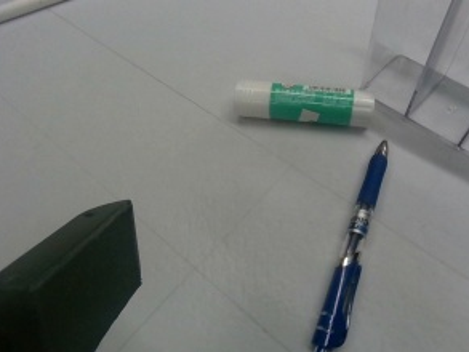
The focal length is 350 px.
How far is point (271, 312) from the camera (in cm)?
19.3
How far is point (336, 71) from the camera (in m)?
0.28
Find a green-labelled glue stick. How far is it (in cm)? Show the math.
Location: (304, 103)
Edges: (236, 98), (373, 110)
Size in the image = sqrt((373 - 236)**2 + (110 - 98)**2) = 138 px
True size ~ 9.4 cm
Distance = focal length * true size / size in the image = 350 * 9.4 / 138 = 23.8 cm
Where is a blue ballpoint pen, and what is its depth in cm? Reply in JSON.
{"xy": [349, 266], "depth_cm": 19.2}
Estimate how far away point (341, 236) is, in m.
0.21
